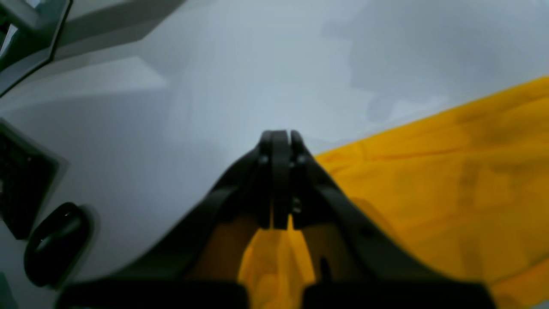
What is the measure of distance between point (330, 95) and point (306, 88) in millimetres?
28

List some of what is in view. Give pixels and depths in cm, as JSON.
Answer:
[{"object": "dark fitting", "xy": [56, 244], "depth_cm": 28.0}]

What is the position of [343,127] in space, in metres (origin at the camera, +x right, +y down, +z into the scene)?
(0.059, -0.027, 0.212)

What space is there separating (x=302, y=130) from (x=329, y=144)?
0.100ft

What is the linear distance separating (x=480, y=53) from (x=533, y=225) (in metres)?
0.135

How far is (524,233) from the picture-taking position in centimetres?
15.1

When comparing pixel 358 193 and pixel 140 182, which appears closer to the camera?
pixel 358 193

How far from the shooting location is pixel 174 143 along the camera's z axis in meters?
0.285

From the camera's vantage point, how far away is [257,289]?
0.206 m

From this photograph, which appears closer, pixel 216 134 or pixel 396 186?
pixel 396 186

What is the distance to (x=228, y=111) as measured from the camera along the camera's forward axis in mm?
267

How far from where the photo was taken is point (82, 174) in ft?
1.106

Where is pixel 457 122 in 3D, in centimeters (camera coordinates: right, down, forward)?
(14.0, -2.7, 18.1)

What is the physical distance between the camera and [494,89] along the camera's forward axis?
17.6cm

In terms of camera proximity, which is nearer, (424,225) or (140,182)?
(424,225)

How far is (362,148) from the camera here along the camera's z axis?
0.201 metres

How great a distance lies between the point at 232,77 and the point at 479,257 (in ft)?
0.919

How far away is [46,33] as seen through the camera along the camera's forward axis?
19.59 inches
